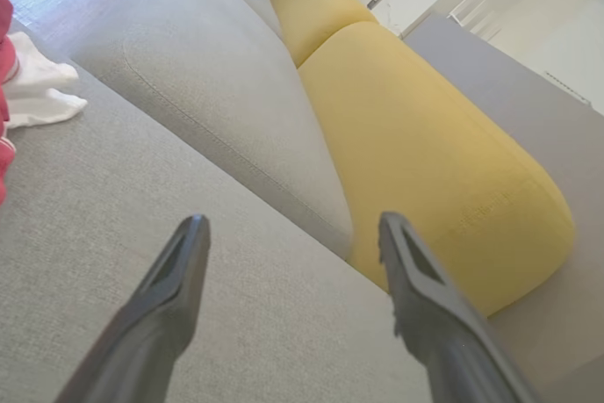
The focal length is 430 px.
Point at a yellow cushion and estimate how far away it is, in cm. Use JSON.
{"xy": [433, 165], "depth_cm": 87.1}
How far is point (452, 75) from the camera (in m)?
1.544
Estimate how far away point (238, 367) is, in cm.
28.8
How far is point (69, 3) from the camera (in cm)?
134.7
